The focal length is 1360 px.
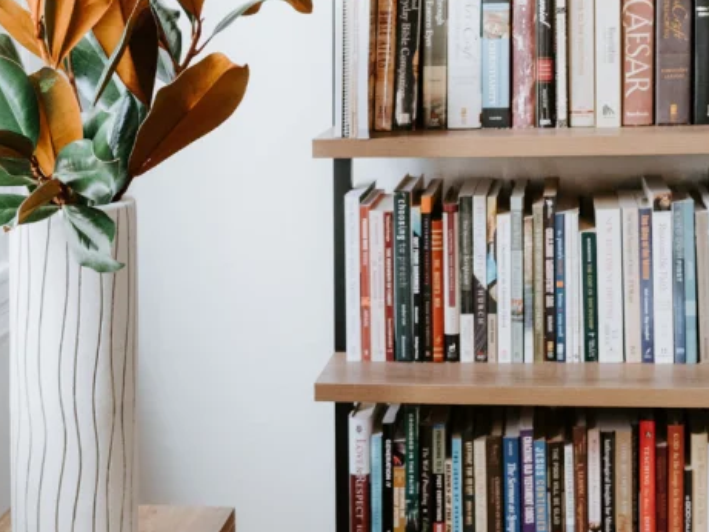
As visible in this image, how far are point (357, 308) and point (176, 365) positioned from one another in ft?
1.43

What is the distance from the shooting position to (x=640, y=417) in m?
1.99

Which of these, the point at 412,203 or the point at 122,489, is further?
the point at 412,203

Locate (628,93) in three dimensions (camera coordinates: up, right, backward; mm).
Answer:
(238, 377, -1877)

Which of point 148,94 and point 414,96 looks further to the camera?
point 414,96

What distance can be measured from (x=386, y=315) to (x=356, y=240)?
118 mm

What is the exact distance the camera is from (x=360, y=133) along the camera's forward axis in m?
1.84

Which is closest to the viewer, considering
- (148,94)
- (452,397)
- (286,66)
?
(148,94)

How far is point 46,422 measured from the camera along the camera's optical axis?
1373 millimetres

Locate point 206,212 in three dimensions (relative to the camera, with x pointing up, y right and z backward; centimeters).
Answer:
(9, -24, -221)

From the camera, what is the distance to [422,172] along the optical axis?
2.12m

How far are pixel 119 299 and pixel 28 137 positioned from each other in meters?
0.20

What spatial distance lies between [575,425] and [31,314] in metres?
0.90

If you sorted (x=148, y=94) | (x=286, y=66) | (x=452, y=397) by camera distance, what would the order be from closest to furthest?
(x=148, y=94), (x=452, y=397), (x=286, y=66)

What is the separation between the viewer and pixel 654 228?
1888 mm

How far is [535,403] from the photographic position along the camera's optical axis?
5.94 ft

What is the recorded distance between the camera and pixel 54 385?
137 cm

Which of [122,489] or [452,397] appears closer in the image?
[122,489]

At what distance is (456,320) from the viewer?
76.5 inches

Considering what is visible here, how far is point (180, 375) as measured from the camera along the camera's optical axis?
7.42ft

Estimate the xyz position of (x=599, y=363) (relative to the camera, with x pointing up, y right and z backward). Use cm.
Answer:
(-14, 35, -193)

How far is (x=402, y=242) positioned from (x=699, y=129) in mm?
433

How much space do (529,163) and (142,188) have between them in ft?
2.07
